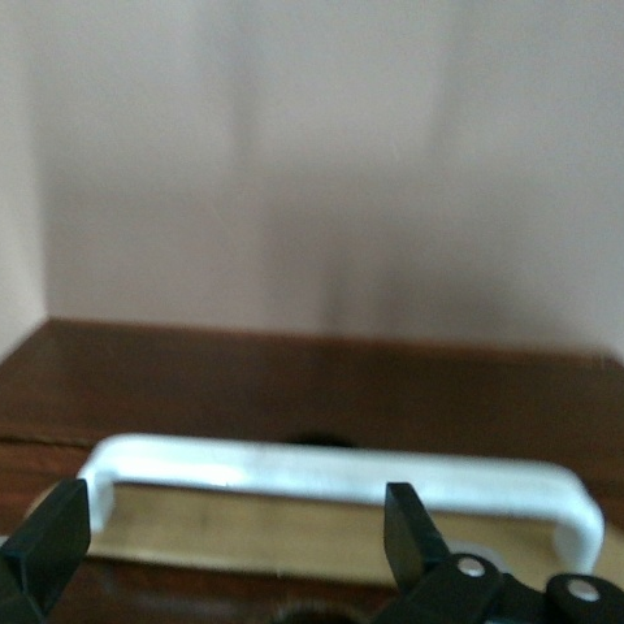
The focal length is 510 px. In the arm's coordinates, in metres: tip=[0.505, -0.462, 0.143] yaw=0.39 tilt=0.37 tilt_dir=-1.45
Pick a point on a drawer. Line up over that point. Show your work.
Drawer: pixel (343, 553)
Spot straight below the gripper: (275, 310)
Gap right in the image ≈ 0.036 m
Gap up in the image ≈ -0.015 m
Image right, in the arm's axes = (cos(yaw), sin(yaw)) = (cos(0.39), sin(0.39)) = (0.925, 0.380)
Image up, in the arm's axes = (-sin(yaw), cos(yaw)) = (-0.380, 0.925)
Move = gap right × image right + gap up × image up = 0.036 × (0.925, 0.380) + (-0.015) × (-0.380, 0.925) = (0.039, 0.000) m
Target = tip + move = (0.505, -0.462) + (0.039, 0.000) = (0.544, -0.462) m
Length of the move = √(0.039² + 0.000²) = 0.039 m
Lined up to begin with (within 0.02 m)? 0.039 ≥ 0.02, so no
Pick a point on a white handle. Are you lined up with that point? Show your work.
White handle: pixel (349, 471)
Spot straight below the gripper: (275, 310)
Gap right in the image ≈ 0.036 m
Gap up in the image ≈ 0.014 m (as if seen from straight overhead; perspective puts the point's pixel below the landing spot)
Image right, in the arm's axes = (cos(yaw), sin(yaw)) = (cos(0.39), sin(0.39)) = (0.925, 0.380)
Image up, in the arm's axes = (-sin(yaw), cos(yaw)) = (-0.380, 0.925)
Move = gap right × image right + gap up × image up = 0.036 × (0.925, 0.380) + 0.014 × (-0.380, 0.925) = (0.028, 0.027) m
Target = tip + move = (0.505, -0.462) + (0.028, 0.027) = (0.533, -0.435) m
Length of the move = √(0.028² + 0.027²) = 0.039 m
Lined up (within 0.02 m)? 0.039 ≥ 0.02, so no
